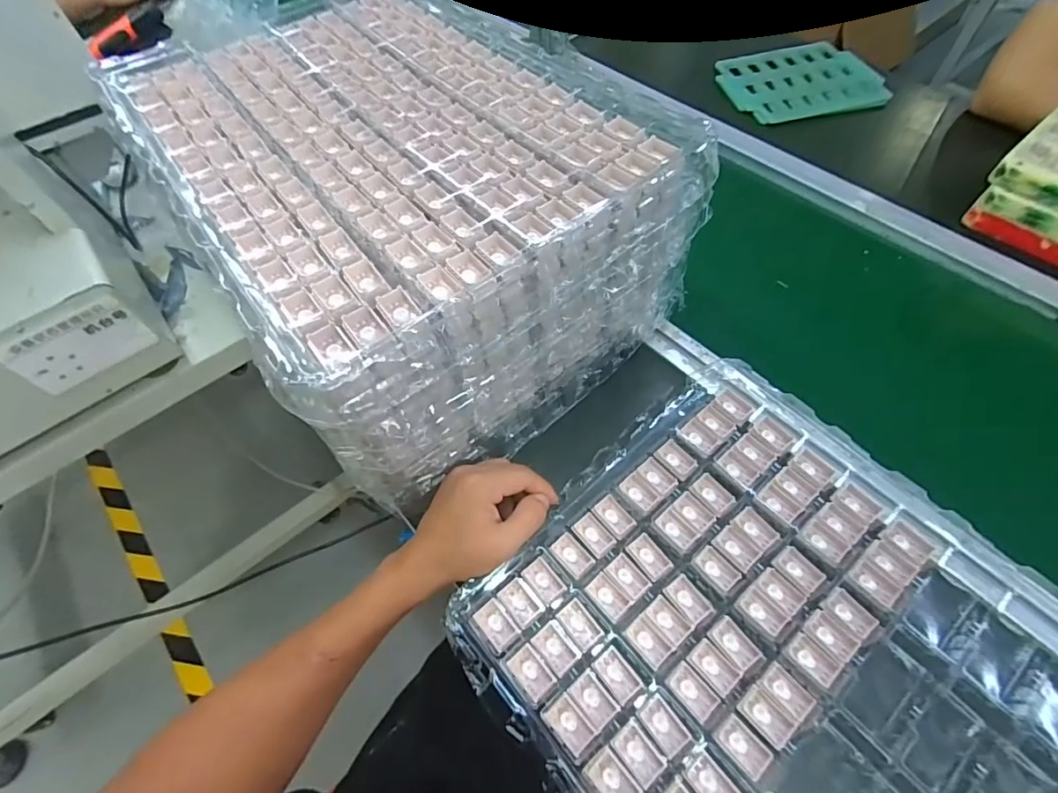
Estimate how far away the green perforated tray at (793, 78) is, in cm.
76.9
